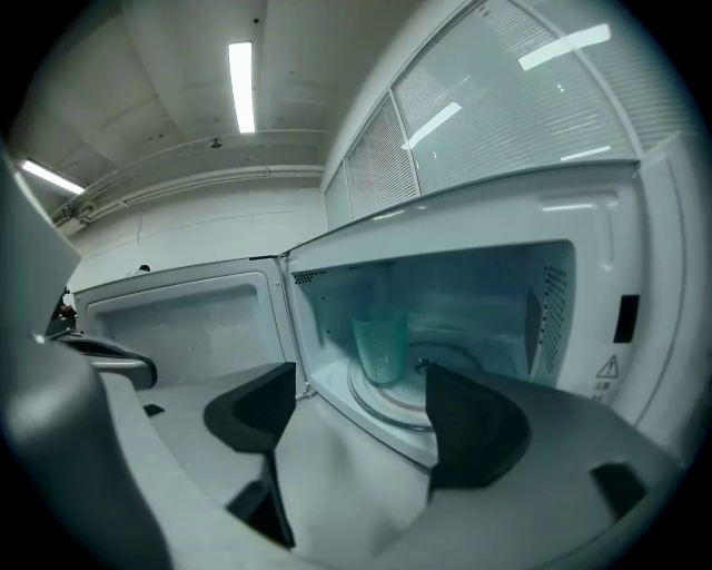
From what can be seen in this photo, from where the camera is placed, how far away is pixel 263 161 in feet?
7.393

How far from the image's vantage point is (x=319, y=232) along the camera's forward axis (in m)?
2.919

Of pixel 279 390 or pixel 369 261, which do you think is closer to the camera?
pixel 279 390

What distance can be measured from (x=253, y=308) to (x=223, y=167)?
132.69 inches

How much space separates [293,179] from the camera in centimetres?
270.8

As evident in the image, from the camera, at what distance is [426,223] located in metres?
0.090

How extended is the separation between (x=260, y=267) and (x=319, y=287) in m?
0.099

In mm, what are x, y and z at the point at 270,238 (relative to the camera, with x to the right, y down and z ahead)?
(-1457, -765, 2652)

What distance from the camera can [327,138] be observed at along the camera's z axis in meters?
2.098

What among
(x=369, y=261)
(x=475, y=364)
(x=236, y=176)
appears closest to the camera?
(x=369, y=261)

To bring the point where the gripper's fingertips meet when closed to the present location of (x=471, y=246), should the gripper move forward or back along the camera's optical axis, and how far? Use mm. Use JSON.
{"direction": "back", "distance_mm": 31}

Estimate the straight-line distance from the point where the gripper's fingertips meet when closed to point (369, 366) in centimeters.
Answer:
13.3

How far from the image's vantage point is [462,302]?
12.53 inches

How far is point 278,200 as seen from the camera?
8.702 feet

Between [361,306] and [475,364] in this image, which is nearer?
[475,364]

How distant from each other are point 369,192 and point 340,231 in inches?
61.92

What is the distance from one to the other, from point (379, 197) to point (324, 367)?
4.671ft

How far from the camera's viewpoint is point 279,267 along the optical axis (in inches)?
9.32

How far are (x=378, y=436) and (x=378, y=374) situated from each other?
0.262ft

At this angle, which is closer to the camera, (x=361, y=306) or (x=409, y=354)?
(x=409, y=354)

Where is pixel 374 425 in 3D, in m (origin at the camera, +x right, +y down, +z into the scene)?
(0.021, 0.161, 0.156)

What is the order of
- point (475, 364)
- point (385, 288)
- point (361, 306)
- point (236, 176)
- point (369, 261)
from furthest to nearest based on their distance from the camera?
point (236, 176)
point (385, 288)
point (361, 306)
point (475, 364)
point (369, 261)

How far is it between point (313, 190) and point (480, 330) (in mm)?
3312

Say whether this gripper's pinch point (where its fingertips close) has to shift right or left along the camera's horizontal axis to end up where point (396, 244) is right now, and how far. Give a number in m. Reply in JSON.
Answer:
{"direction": "right", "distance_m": 0.034}

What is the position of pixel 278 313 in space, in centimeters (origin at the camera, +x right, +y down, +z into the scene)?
(-11.5, 4.5, 23.6)

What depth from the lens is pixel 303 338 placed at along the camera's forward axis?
0.254 metres

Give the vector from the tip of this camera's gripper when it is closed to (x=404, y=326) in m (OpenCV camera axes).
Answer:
(0.068, 0.002, 0.098)
